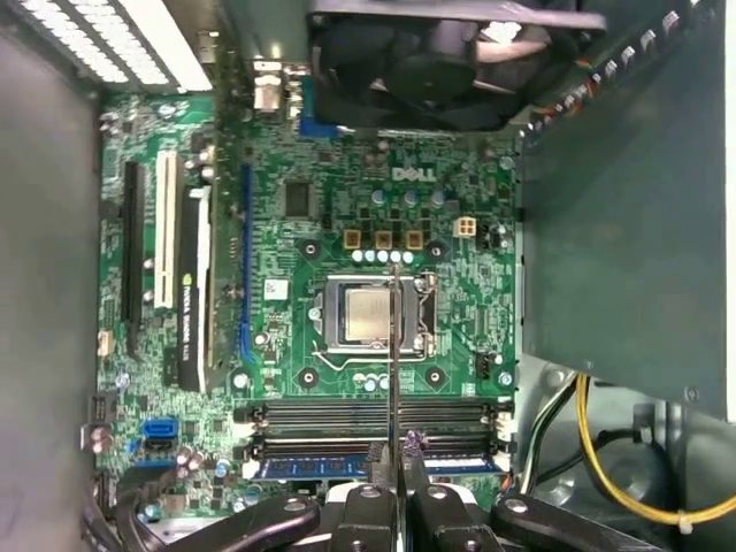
Along the optical axis, the spot at (45,441) is offset behind the spot at (398,53) by 5.2 cm.
Going straight from the spot at (309,130) to the spot at (45,441) covers 21.1 cm.
Looking at the spot at (188,326) and the spot at (308,369), what sits nearer the lens is the spot at (188,326).
Measured point to point, the spot at (308,369) and the spot at (611,520) are 21.7 cm apart.
The straight-line distance between the spot at (119,265) and the spot at (398,53) is 19.3 cm.
From the lens, the spot at (611,520) is about 28.9 cm away.
In this image, the depth of the spot at (309,130) is roughly 26.8 cm.
